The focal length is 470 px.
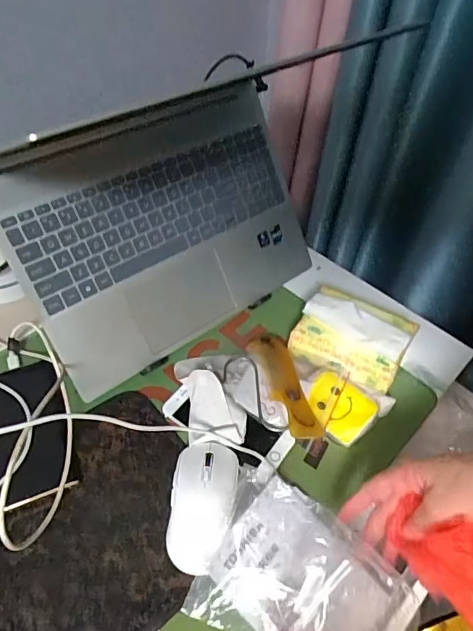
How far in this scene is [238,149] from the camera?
58.9 centimetres

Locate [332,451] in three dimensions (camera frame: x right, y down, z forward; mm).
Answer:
(100, 141, 491)

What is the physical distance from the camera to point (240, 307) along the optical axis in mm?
606

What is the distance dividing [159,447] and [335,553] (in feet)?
0.669

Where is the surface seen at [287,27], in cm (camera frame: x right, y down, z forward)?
(7.9, -44.3, 72.3)

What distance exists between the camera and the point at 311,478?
0.474 m

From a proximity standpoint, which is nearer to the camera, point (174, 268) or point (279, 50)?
point (174, 268)

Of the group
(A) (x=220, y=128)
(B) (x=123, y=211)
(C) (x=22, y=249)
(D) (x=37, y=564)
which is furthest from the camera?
(A) (x=220, y=128)

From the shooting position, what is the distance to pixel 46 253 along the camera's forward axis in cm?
46.8

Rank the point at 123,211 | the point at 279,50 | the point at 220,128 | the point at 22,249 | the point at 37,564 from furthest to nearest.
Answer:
the point at 279,50, the point at 220,128, the point at 123,211, the point at 22,249, the point at 37,564

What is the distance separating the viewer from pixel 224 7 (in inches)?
24.40

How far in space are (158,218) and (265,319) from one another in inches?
7.26

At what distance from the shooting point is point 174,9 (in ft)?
2.014

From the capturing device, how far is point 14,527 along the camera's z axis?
16.33 inches

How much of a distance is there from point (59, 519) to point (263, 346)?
10.75 inches

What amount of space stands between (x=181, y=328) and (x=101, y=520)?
8.75 inches

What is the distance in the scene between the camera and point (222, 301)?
23.36 inches

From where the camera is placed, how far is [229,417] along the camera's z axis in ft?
1.575

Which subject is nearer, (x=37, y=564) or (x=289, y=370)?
(x=37, y=564)

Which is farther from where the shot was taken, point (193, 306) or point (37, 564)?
point (193, 306)

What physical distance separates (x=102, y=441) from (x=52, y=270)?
17.9 centimetres

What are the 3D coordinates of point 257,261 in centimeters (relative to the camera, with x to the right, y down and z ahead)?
(2.8, -7.1, 61.8)

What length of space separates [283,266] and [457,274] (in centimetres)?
26.8
